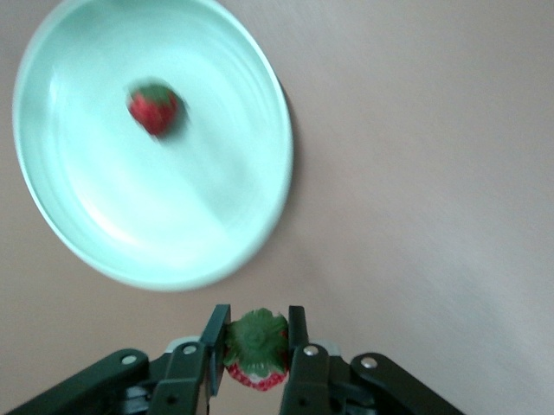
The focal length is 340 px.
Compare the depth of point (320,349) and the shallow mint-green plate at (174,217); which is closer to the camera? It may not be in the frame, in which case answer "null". point (320,349)
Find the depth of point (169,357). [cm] 12.3
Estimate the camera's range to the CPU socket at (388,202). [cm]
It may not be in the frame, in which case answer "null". null
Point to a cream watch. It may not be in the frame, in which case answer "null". null
